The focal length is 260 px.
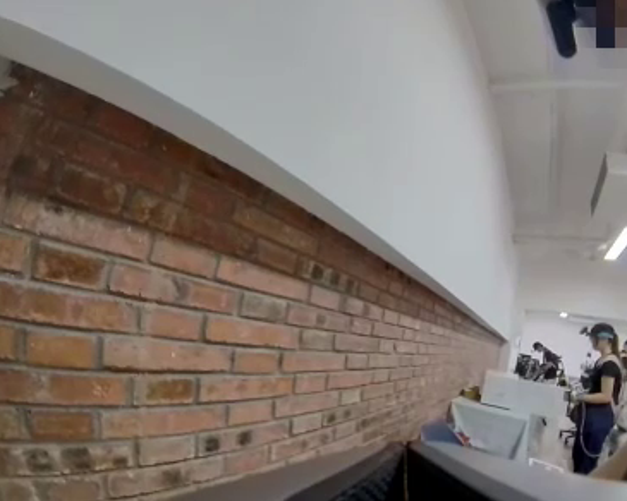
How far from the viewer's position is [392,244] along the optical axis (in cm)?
67.5

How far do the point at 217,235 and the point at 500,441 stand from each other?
2.049 metres

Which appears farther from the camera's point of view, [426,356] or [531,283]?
[531,283]

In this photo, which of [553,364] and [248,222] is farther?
[553,364]

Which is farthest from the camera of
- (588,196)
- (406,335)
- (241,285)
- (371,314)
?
(588,196)

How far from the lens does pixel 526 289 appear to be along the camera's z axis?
3569 mm

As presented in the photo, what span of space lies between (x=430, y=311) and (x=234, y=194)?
107.7 centimetres

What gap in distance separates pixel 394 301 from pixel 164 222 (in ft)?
2.590

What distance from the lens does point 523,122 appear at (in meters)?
1.732

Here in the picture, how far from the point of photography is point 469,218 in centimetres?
123.0

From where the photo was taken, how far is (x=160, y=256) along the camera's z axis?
1.485 feet

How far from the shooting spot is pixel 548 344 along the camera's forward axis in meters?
3.264

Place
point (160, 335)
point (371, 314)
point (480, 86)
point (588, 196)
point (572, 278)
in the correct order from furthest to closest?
1. point (572, 278)
2. point (588, 196)
3. point (480, 86)
4. point (371, 314)
5. point (160, 335)

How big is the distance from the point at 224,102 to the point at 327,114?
211 mm

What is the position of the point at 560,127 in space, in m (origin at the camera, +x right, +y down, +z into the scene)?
(2.069, -1.308, 1.665)

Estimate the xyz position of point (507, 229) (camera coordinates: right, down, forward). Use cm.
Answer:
(210.8, -35.7, 241.7)

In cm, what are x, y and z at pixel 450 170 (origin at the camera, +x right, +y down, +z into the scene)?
(54.6, -36.2, 99.9)

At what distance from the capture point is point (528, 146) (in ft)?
6.258

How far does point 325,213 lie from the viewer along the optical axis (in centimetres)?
59.7

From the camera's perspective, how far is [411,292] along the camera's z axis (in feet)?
3.471

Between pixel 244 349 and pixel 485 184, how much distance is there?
171.2cm

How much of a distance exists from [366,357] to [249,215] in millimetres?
588

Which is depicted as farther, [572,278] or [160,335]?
[572,278]
